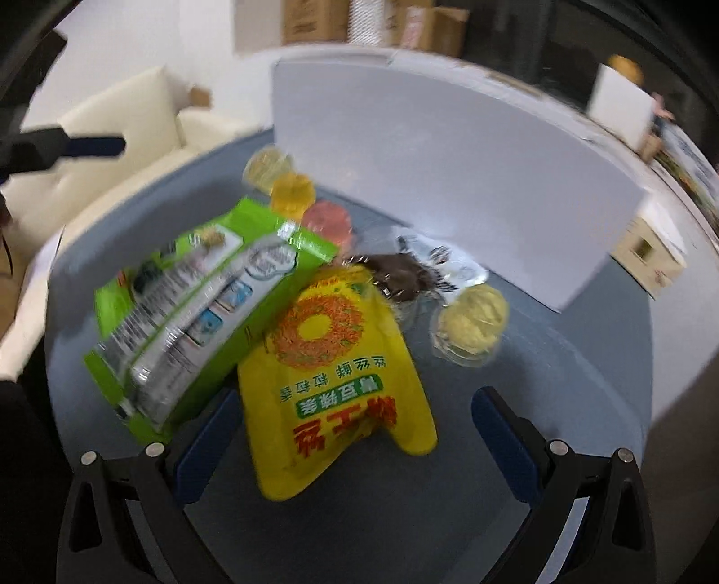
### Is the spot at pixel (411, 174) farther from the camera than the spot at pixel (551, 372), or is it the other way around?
The spot at pixel (411, 174).

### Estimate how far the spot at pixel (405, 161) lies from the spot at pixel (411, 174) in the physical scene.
Roughly 0.011 m.

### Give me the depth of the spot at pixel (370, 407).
Roughly 0.104 m.

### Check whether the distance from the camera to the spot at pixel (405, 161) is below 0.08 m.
No.

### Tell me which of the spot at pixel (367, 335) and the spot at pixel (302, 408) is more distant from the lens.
The spot at pixel (367, 335).

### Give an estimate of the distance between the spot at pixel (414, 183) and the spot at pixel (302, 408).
Roughly 0.156 m.

